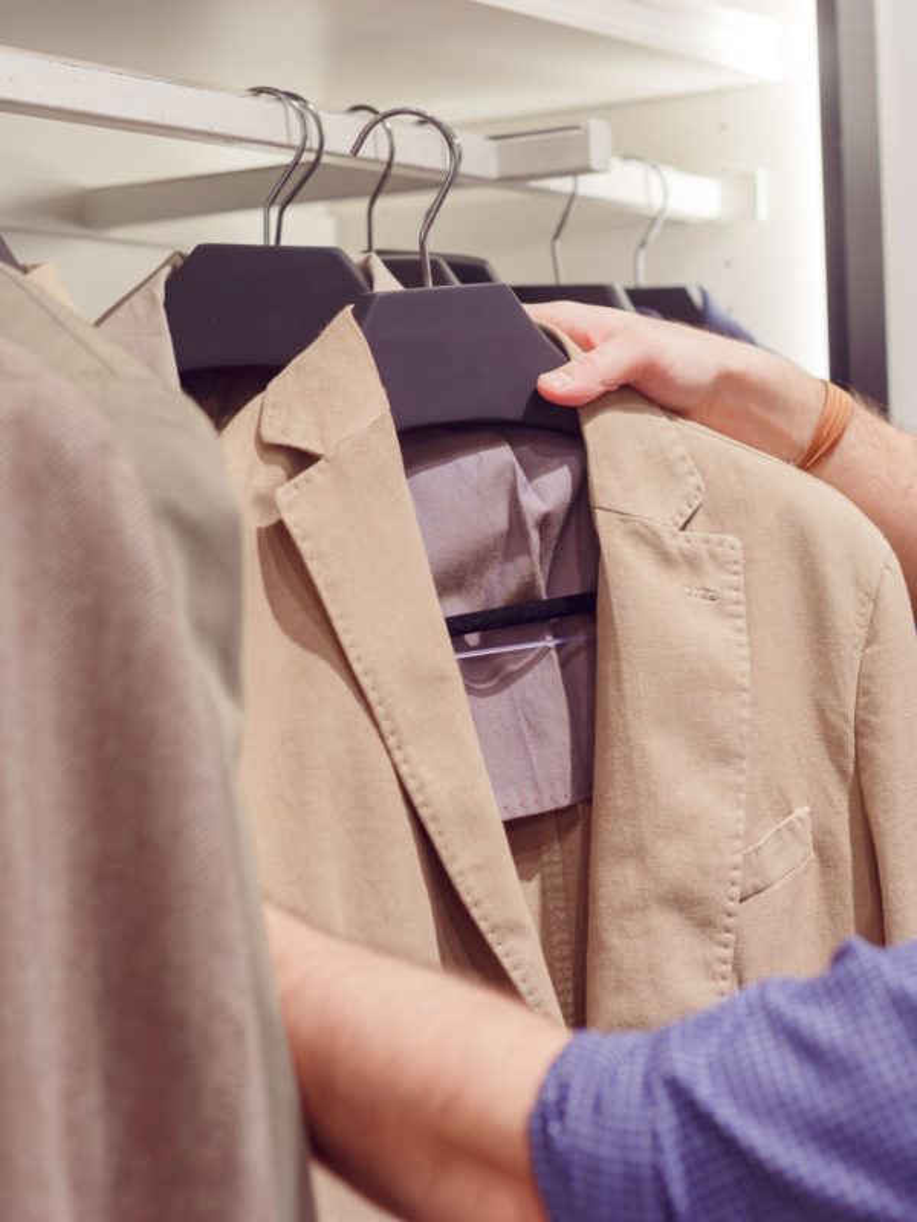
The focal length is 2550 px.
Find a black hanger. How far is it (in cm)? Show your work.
Location: (462, 368)
Edges: (388, 112), (540, 620)
Apparent size = √((540 − 388)² + (620 − 112)²) = 530 px
Real size ≈ 25.2 cm
Distance = focal length × real size ÷ apparent size = 2550 × 25.2 ÷ 530 = 121.2 cm
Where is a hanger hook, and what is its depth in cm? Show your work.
Location: (447, 179)
Edges: (408, 106), (431, 287)
Apparent size = √((431 − 408)² + (287 − 106)²) = 182 px
Real size ≈ 9.5 cm
Distance = focal length × real size ÷ apparent size = 2550 × 9.5 ÷ 182 = 133.1 cm
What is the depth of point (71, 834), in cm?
84.3
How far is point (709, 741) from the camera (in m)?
1.216
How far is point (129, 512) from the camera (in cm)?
83.1
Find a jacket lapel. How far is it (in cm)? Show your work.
Location: (395, 623)
Edges: (303, 355), (554, 1015)
Apparent size = √((554 − 303)² + (1015 − 355)²) = 706 px
Real size ≈ 32.0 cm
Distance = focal length × real size ÷ apparent size = 2550 × 32.0 ÷ 706 = 115.6 cm
